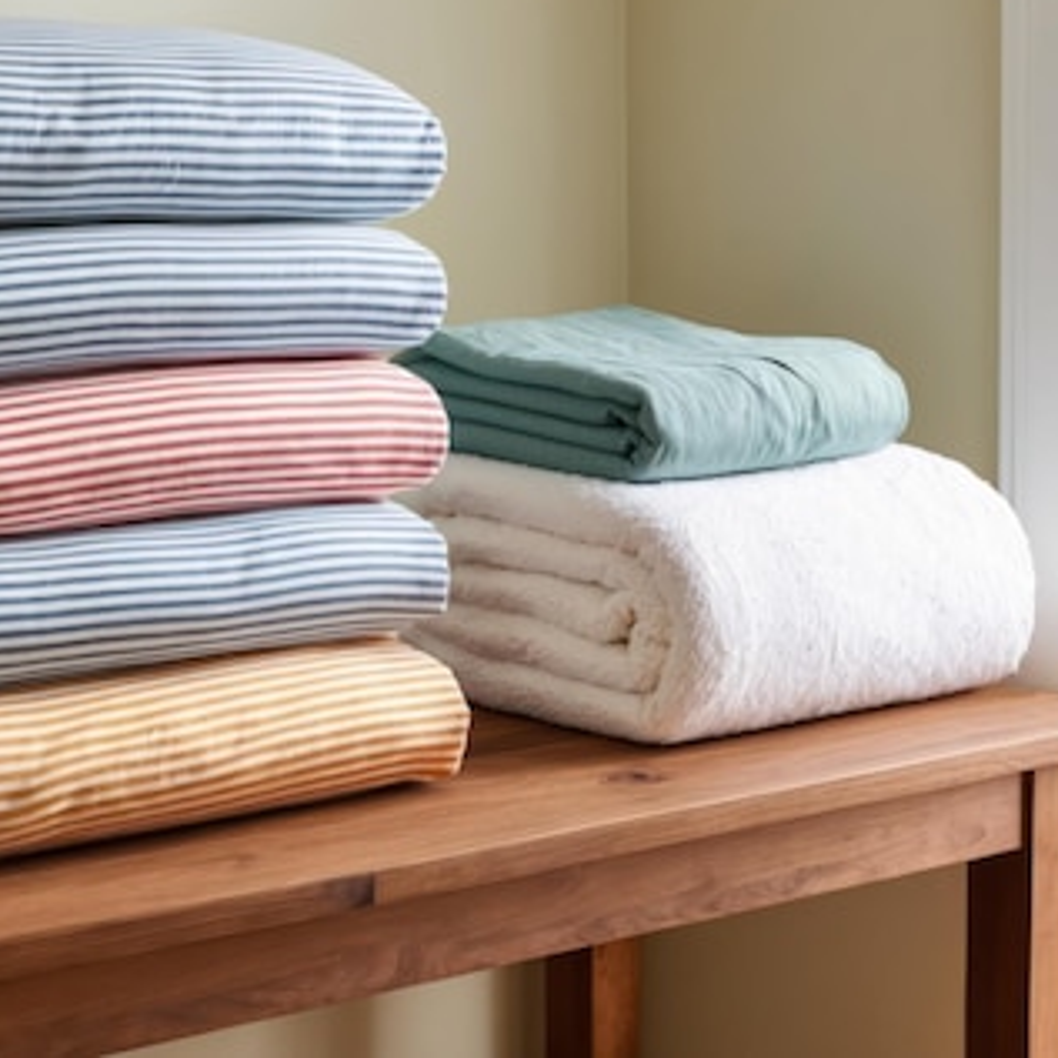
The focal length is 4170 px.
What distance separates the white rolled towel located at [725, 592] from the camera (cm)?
~210.4 centimetres
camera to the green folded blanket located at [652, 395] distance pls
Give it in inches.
~84.4 inches
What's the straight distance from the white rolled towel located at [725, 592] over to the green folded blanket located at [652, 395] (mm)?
~112 millimetres
